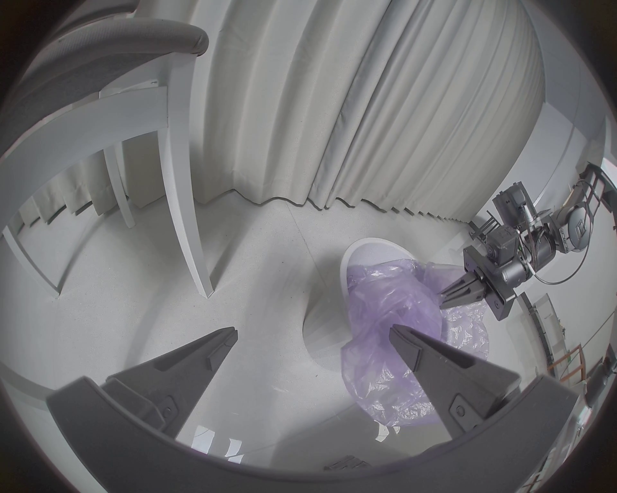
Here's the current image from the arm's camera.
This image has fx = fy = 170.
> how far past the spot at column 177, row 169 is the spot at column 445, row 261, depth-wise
75.8cm
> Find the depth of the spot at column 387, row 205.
92.6cm
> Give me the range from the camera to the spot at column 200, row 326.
30.3cm
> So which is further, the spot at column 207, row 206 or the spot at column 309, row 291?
the spot at column 207, row 206
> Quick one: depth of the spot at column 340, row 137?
51.2cm
